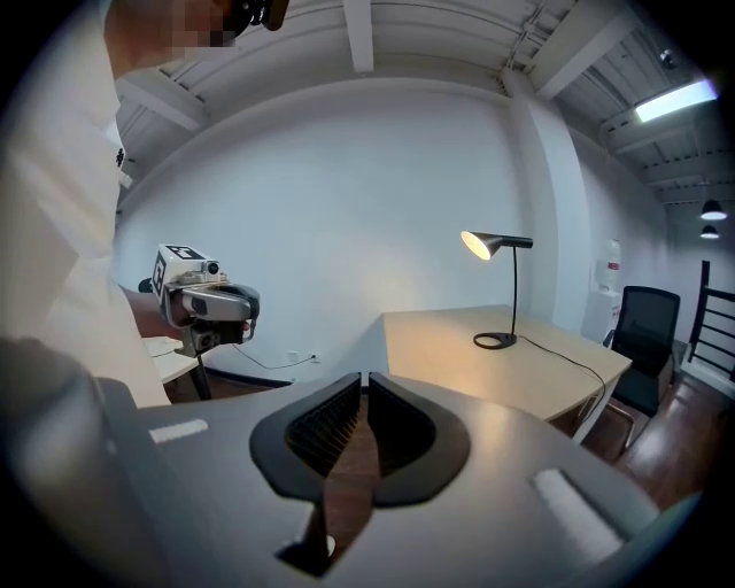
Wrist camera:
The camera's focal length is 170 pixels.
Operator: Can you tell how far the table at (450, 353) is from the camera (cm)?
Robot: 60.4
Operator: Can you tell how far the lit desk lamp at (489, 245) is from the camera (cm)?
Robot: 55.9
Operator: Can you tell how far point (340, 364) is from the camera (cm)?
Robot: 135.0
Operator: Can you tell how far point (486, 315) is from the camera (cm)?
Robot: 96.4
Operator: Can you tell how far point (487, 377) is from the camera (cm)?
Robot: 43.3
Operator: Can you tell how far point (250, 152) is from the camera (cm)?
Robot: 108.8
